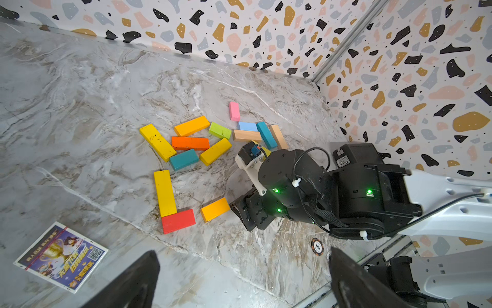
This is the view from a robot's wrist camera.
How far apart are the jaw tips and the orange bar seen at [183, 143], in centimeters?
36.0 centimeters.
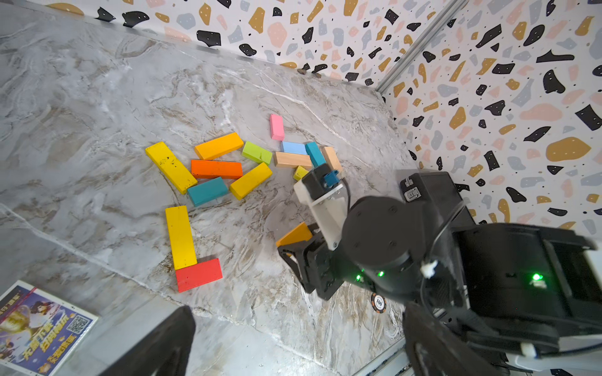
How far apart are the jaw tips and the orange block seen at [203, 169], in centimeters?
34.5 centimeters.
